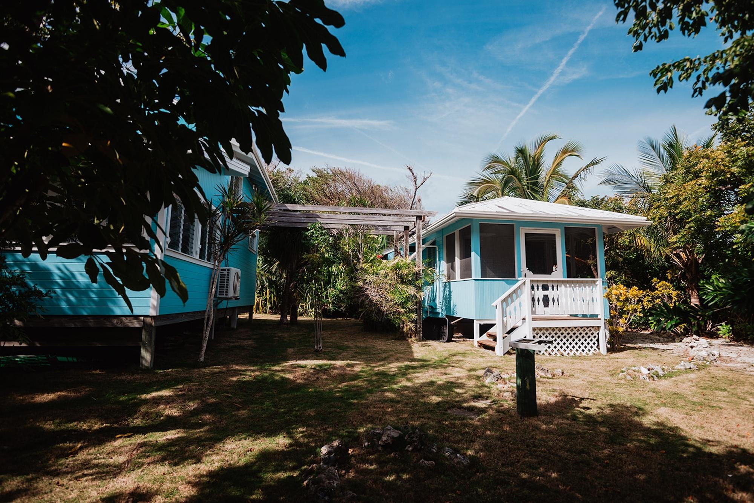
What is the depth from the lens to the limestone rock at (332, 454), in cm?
325.2
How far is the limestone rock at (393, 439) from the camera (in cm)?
350.2
